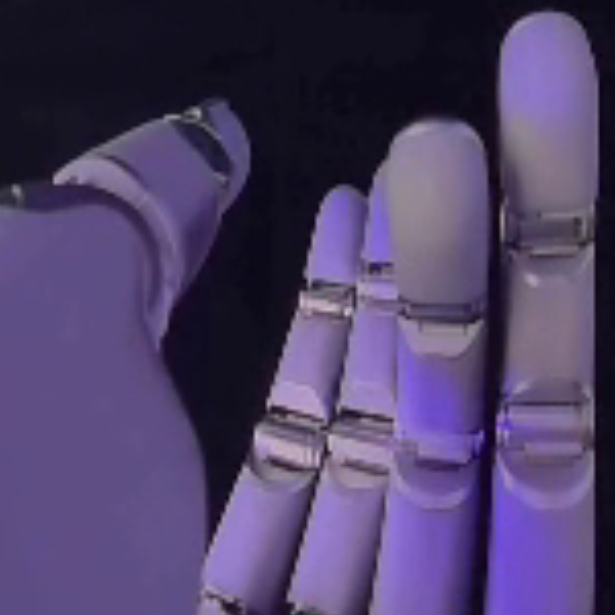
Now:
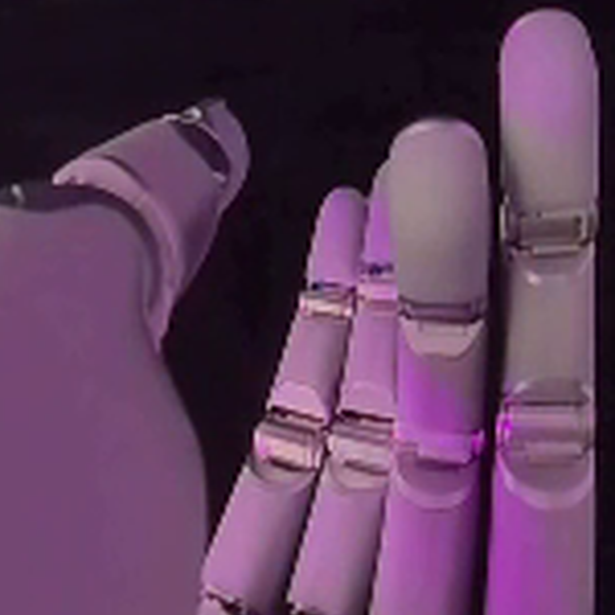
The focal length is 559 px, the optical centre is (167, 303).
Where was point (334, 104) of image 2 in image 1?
[333, 86]
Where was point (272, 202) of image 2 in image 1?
[273, 185]
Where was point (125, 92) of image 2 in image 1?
[125, 79]
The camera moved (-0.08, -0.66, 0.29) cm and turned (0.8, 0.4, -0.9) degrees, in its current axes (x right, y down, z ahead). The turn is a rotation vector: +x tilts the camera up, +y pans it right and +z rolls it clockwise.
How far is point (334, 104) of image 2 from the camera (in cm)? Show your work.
Match in image 1: (333, 86)
Lens distortion: too large to triangulate
Estimated depth: about 68.2 cm
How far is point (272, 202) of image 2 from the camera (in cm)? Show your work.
Match in image 1: (273, 185)
Lens distortion: too large to triangulate
Estimated depth: about 68.7 cm
